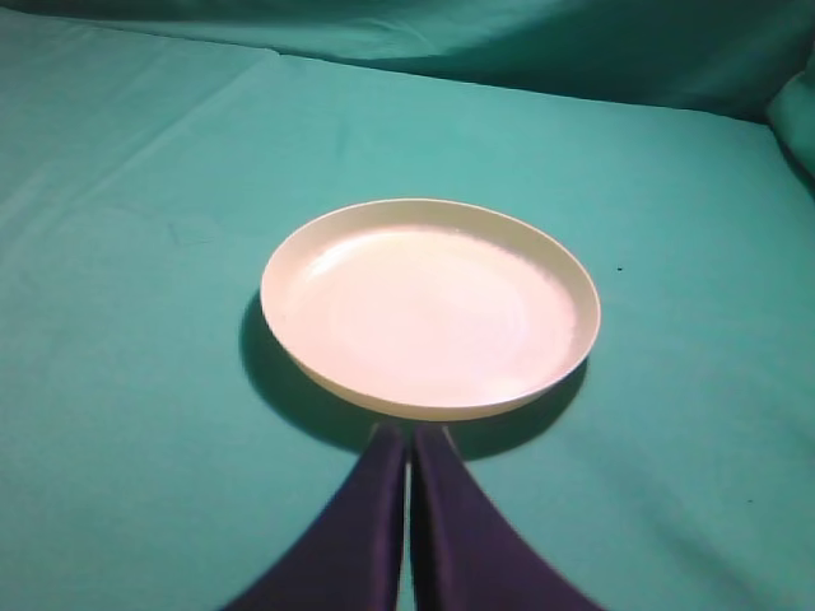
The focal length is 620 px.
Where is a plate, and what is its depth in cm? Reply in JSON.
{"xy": [423, 308], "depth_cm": 35.9}
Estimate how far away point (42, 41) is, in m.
0.708
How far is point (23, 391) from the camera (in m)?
0.290
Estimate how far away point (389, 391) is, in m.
0.304
